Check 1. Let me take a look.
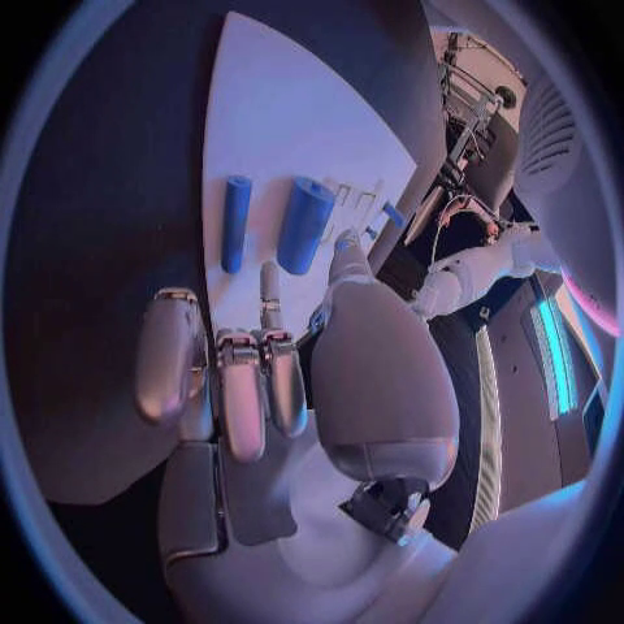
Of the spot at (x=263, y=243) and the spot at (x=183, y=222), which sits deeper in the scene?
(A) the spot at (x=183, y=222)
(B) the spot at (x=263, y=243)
B
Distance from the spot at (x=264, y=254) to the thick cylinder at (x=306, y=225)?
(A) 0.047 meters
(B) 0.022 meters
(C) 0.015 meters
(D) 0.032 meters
A
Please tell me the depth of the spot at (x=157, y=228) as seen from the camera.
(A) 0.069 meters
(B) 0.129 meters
A
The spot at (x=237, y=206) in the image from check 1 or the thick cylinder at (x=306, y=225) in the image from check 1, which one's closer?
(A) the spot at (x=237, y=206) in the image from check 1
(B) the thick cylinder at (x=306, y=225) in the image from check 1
A
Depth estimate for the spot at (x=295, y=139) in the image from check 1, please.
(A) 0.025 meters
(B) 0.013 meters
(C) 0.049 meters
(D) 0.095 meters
D
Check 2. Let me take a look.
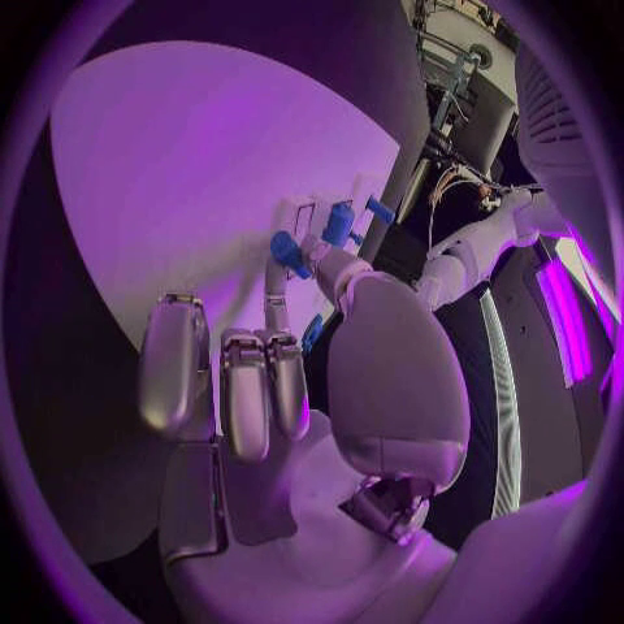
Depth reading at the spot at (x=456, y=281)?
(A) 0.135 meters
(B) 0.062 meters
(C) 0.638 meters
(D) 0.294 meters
D
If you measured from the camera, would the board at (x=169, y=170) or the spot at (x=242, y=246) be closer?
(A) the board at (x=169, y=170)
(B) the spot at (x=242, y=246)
A
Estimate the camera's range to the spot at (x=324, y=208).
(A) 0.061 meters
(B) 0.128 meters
B
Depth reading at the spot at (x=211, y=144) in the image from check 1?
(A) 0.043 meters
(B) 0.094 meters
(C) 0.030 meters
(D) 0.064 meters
D
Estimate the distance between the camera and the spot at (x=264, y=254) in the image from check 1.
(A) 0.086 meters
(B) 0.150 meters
B
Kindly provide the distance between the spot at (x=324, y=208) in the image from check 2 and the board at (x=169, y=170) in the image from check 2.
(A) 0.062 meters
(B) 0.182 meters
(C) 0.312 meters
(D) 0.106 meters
D
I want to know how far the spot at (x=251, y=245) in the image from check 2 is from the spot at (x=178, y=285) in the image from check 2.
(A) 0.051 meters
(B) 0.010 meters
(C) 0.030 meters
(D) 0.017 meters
A
